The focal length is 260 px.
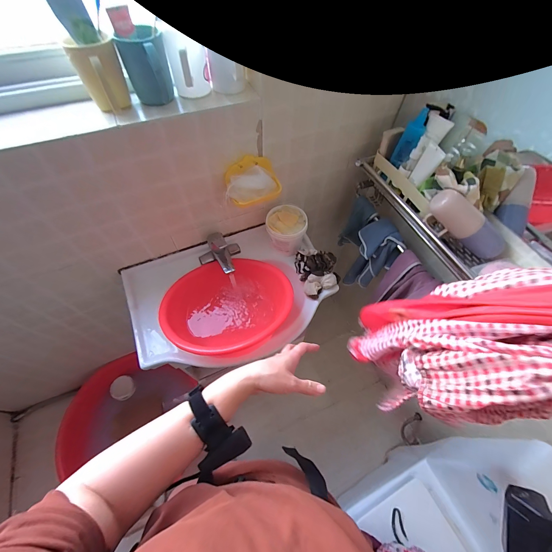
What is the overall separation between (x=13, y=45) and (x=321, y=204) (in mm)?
900

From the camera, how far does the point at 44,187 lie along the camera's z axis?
1.821 ft

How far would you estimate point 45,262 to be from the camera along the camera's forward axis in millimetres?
681

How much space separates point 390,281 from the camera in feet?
2.690

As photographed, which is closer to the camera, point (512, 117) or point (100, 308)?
point (512, 117)

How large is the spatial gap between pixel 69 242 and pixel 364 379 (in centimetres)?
129.3

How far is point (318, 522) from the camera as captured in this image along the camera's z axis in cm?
28.1

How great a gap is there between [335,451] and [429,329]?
3.818 feet

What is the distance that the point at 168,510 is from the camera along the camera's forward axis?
308 millimetres

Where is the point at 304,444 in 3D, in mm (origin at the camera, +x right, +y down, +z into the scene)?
(140, 826, 1280)

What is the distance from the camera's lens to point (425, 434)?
110.4 centimetres

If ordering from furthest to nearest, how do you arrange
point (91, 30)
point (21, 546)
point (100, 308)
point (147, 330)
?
1. point (100, 308)
2. point (147, 330)
3. point (91, 30)
4. point (21, 546)

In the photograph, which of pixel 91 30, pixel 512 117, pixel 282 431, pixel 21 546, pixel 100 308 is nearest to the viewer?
pixel 21 546

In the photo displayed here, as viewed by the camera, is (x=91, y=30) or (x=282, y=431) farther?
(x=282, y=431)

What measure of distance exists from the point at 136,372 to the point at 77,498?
1113mm

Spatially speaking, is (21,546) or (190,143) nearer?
(21,546)

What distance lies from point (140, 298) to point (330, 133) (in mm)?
688

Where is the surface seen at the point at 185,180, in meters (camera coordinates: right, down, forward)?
(-0.221, -0.234, 0.642)

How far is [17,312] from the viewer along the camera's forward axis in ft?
2.620

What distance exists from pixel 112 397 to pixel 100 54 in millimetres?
1265

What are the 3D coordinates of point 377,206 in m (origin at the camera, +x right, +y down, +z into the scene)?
(0.347, -0.236, 0.890)

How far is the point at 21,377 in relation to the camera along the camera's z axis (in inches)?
45.46

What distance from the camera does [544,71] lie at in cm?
46.3
